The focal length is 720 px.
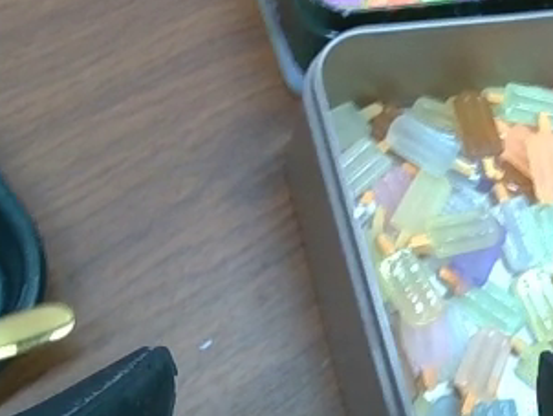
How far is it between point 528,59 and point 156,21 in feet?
0.47

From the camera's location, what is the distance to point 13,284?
0.23 m

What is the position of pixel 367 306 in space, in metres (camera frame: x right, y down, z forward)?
(0.026, 0.028, 0.200)

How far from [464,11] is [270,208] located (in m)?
0.10

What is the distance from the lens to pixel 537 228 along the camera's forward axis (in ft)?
0.85

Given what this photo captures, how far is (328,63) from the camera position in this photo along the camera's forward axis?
232 millimetres

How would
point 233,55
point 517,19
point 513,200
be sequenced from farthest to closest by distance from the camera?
point 233,55 → point 513,200 → point 517,19

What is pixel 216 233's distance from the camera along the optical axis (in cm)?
25.5

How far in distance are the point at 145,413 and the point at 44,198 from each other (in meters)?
0.14

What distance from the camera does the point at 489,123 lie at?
26.8cm

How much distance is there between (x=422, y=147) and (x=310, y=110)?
0.06m

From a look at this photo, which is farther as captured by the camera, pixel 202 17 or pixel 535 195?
pixel 202 17

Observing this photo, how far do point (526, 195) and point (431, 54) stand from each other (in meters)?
0.07

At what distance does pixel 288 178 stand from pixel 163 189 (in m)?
0.04

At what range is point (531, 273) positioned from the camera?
25.2 centimetres

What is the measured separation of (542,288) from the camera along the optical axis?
0.823 ft

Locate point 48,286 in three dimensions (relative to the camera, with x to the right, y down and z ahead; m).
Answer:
(-0.072, 0.026, 0.242)

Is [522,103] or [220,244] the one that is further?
[522,103]

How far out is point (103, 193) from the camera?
257 millimetres

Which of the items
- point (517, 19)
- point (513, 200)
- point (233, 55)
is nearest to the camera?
point (517, 19)

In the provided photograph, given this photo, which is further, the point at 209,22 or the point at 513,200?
the point at 209,22

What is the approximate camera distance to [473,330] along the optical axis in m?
0.24

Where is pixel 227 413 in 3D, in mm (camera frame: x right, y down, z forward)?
(-15, 66, 231)
